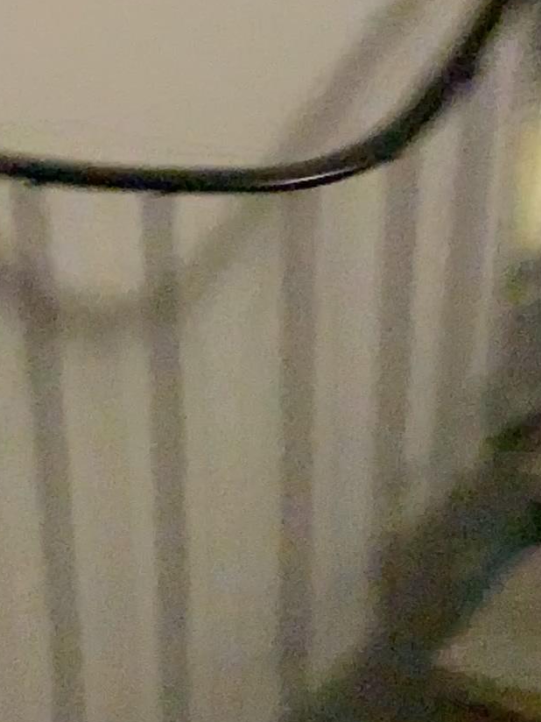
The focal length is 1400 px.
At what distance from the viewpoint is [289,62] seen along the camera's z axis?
2047 millimetres

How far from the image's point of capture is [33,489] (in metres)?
1.85

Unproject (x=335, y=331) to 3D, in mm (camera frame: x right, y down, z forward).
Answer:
(107, -47, 2313)

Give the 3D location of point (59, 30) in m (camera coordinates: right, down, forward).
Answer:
(-0.25, -0.39, 1.68)

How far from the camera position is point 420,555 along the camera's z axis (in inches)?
109

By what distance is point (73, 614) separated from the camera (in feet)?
6.51

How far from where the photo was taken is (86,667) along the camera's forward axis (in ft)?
6.68

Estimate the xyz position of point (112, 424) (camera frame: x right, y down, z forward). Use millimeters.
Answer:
(-220, 88, 1943)

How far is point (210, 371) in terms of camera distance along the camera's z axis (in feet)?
6.81

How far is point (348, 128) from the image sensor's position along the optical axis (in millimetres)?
2186

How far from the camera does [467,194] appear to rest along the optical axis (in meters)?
2.56

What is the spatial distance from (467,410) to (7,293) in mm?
1342

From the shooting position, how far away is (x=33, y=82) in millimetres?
1669
